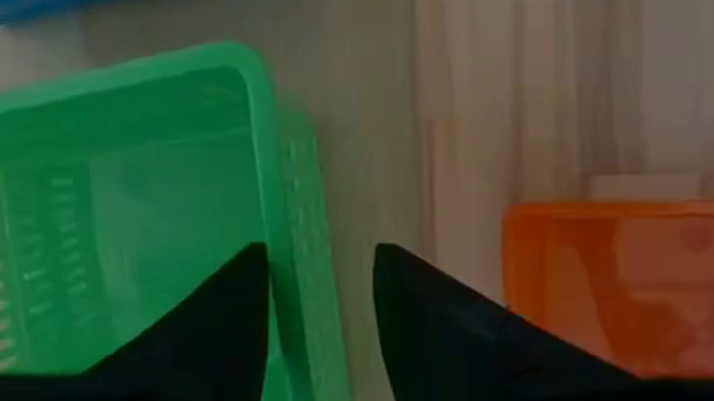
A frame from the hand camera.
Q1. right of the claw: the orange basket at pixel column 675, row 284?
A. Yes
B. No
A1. A.

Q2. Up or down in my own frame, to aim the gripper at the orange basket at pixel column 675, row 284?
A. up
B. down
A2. B.

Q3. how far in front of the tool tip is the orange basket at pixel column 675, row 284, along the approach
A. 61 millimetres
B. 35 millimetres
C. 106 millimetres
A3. C.

